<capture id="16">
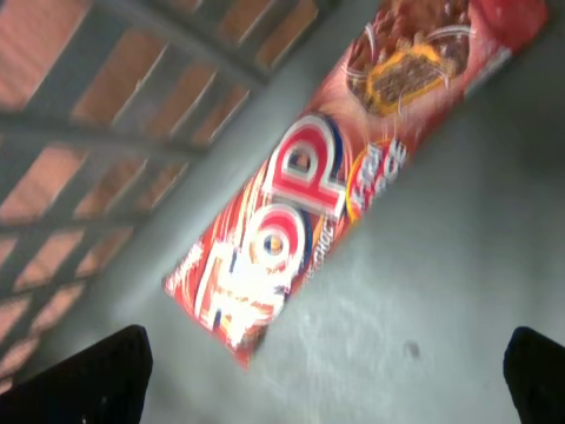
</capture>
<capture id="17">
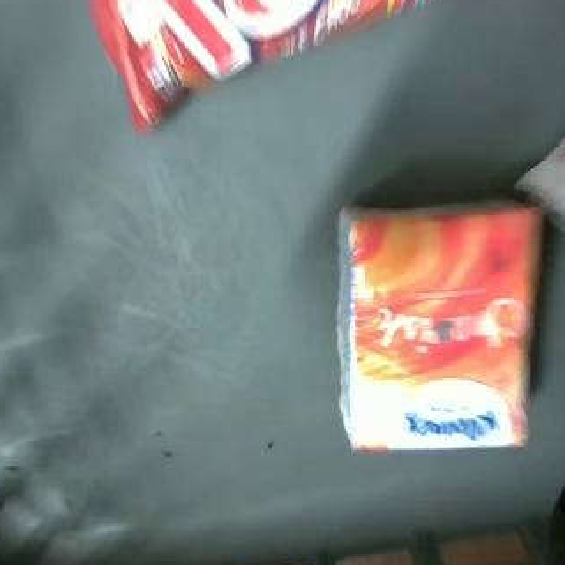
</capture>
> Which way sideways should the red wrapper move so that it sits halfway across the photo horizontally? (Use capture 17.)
Right.
